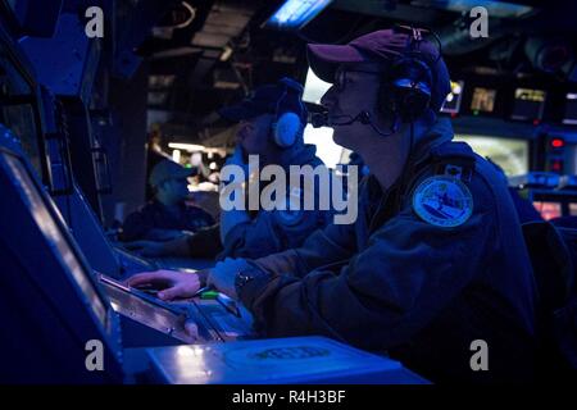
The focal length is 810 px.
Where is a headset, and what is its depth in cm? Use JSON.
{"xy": [399, 87], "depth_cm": 142.2}
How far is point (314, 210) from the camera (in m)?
2.243
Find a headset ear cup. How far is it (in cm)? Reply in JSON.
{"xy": [286, 130], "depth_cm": 237.2}
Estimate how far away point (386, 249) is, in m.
1.248
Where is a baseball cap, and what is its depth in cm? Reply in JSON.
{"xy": [380, 54], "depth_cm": 147.6}
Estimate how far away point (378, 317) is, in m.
1.228
